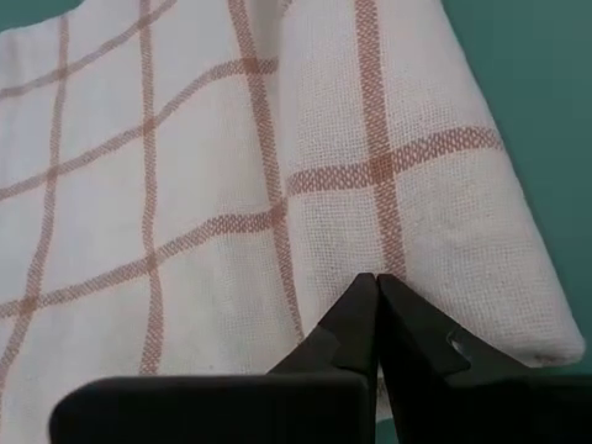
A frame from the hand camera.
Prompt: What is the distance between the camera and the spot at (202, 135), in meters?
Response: Maybe 0.147m.

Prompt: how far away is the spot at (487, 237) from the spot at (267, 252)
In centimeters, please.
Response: About 6.6cm apart.

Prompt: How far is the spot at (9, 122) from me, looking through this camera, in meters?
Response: Around 0.213m.

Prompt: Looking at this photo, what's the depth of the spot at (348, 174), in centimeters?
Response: Estimated at 11.2cm.

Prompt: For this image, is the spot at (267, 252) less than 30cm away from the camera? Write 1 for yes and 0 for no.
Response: 1

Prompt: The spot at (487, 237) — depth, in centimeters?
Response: It's 9.5cm away.

